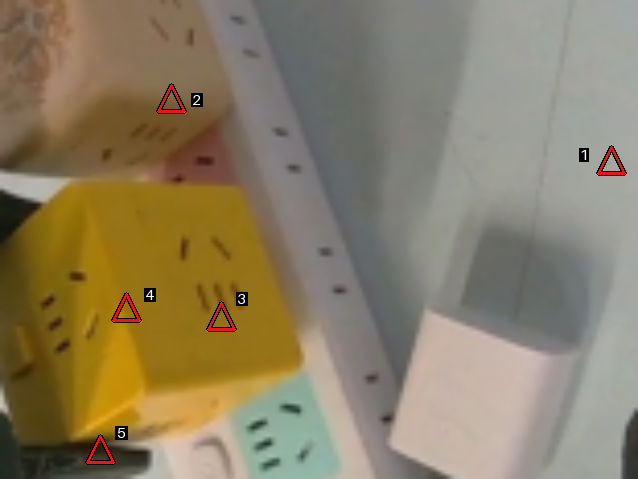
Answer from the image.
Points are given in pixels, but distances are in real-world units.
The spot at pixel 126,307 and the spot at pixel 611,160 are 5 in apart.
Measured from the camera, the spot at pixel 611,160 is 11 in away.
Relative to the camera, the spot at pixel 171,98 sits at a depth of 12 in.
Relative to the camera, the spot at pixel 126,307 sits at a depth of 10 in.
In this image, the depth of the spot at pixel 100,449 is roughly 11 in.
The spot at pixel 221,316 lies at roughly 11 in from the camera.
